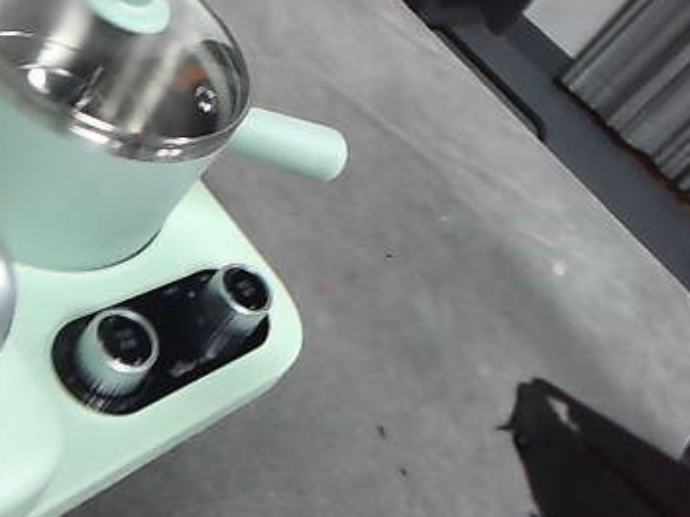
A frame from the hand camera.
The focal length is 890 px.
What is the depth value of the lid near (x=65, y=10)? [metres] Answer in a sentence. From the lens, the lid near (x=65, y=10) is about 0.402 m away.
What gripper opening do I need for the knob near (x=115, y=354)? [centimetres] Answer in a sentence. The true width of the knob near (x=115, y=354) is 3.2 cm.
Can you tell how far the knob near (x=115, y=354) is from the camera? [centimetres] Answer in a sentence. Relative to the camera, the knob near (x=115, y=354) sits at a depth of 38.8 cm.
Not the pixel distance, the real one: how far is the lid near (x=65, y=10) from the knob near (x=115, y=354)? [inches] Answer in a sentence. Between the lid near (x=65, y=10) and the knob near (x=115, y=354), the distance is 6.1 in.
